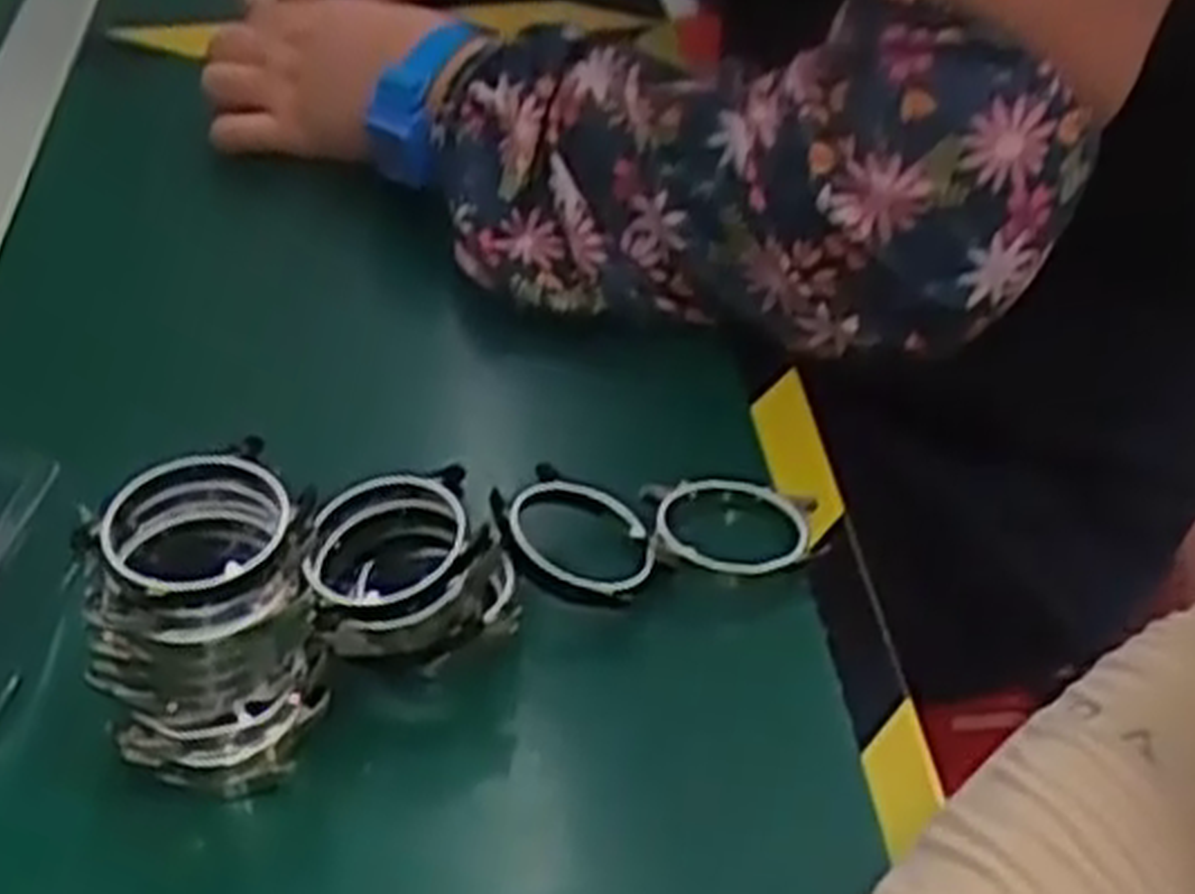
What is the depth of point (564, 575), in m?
0.428
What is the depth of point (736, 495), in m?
0.445
